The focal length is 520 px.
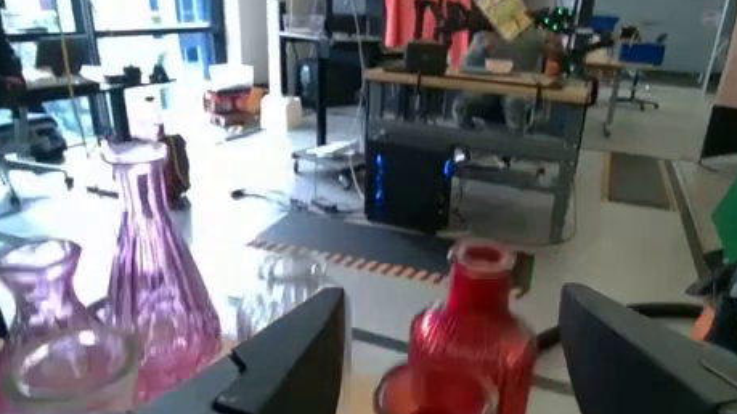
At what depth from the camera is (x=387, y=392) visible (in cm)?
18.2

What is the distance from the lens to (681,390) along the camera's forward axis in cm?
6.2

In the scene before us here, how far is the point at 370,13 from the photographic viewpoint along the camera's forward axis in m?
3.434

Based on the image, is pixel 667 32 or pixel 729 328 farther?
pixel 667 32

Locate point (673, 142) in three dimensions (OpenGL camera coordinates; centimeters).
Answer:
(299.0, 63.8, -489.2)

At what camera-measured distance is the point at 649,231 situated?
10.148 ft

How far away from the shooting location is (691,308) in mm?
2240

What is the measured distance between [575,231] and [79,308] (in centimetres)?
314.1

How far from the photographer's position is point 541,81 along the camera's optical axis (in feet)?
9.174

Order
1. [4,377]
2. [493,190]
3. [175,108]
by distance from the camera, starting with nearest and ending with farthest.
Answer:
[4,377] < [493,190] < [175,108]

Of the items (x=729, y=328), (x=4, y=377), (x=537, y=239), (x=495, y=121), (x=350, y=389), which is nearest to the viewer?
(x=4, y=377)

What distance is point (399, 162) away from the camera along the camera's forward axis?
2.998 metres

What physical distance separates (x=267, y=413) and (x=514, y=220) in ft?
10.599

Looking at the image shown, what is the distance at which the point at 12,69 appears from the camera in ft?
7.304

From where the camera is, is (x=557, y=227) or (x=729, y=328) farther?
(x=557, y=227)

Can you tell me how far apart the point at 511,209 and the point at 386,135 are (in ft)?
3.176

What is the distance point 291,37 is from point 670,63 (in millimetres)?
4000

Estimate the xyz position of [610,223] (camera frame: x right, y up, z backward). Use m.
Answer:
(1.536, -0.107, -3.185)

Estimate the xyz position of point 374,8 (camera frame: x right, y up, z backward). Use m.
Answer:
(0.048, 1.287, -3.414)

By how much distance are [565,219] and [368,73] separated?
1534 mm

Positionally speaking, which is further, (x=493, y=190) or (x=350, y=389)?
(x=493, y=190)

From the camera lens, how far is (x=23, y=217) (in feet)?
9.863

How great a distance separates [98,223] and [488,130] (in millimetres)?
2273
